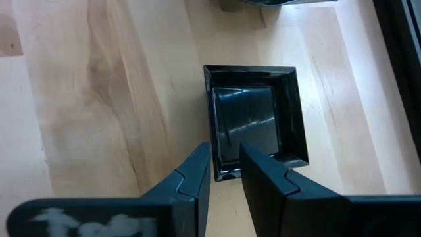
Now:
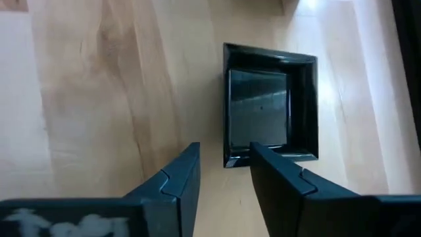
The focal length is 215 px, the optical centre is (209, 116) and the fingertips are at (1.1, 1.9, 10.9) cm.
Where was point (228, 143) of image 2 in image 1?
[218, 157]
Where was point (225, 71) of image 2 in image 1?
[208, 91]
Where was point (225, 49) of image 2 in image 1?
[206, 71]
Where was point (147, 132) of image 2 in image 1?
[141, 155]
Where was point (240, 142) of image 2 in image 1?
[230, 155]
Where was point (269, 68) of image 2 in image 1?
[252, 82]
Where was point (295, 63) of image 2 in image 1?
[275, 75]
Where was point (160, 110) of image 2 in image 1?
[152, 133]
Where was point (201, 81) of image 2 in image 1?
[188, 102]
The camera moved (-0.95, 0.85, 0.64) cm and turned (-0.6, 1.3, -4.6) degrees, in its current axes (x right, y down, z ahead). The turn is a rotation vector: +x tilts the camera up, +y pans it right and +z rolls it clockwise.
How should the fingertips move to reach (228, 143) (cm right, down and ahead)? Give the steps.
Match in image 1: (218, 157)
Lens distortion: small
Corrected for the turn = (218, 157) rotated by (0.6, -1.3, 4.6) degrees = (210, 155)
Parallax in x = 210 - 228 = -18 px
Pixels from centre = 210 - 209 = 1 px
Depth = (focal length · move right - pixels from centre · move ahead) / parallax = (215 · (-0.95) - 1 · 0.64) / (-18) = (-204.25 - 0.64) / (-18) = -204.89 / (-18) = 11.4 cm
Right of the camera = (x - centre x) · depth / focal length = (228 - 209) · 11.4 / 215 = 1.0 cm
Down from the camera = (y - centre y) · depth / focal length = (143 - 116) · 11.4 / 215 = 1.4 cm
Offset = (right, down, depth) - fingertips = (1.0, 1.4, 11.4) - (1.1, 1.9, 10.9) = (-0.1, -0.5, 0.5) cm
If I closed now, would that point be between the fingertips? maybe
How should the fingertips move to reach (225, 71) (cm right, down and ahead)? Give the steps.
Match in image 1: (208, 91)
Lens distortion: small
Corrected for the turn = (208, 91) rotated by (0.6, -1.3, 4.6) degrees = (205, 89)
Parallax in x = 205 - 225 = -20 px
Pixels from centre = 205 - 209 = -4 px
Depth = (focal length · move right - pixels from centre · move ahead) / parallax = (215 · (-0.95) - (-4) · 0.64) / (-20) = (-204.25 - (-2.56)) / (-20) = -201.69 / (-20) = 10.1 cm
Right of the camera = (x - centre x) · depth / focal length = (225 - 209) · 10.1 / 215 = 0.8 cm
Down from the camera = (y - centre y) · depth / focal length = (71 - 116) · 10.1 / 215 = -2.1 cm
Offset = (right, down, depth) - fingertips = (0.8, -2.1, 10.1) - (1.1, 1.9, 10.9) = (-0.3, -4.0, -0.8) cm
If I closed now, would that point be between the fingertips? no
